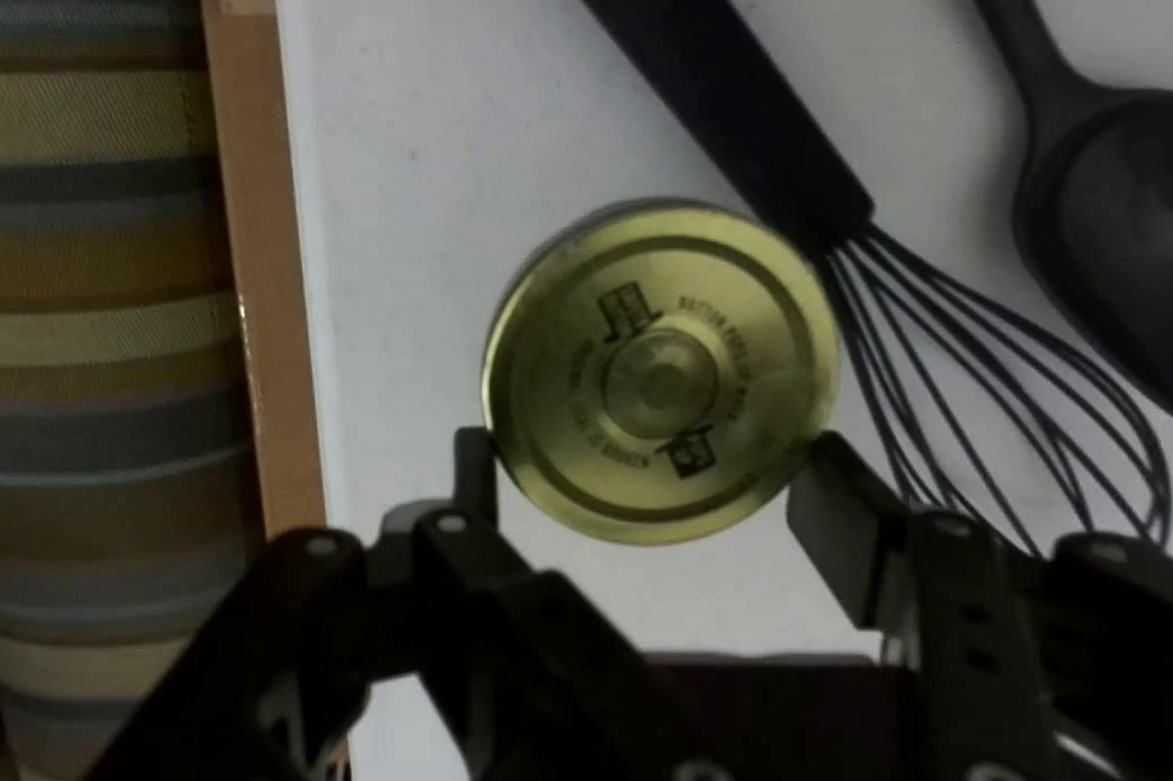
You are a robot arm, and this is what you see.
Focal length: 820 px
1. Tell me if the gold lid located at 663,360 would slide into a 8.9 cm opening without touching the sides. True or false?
True.
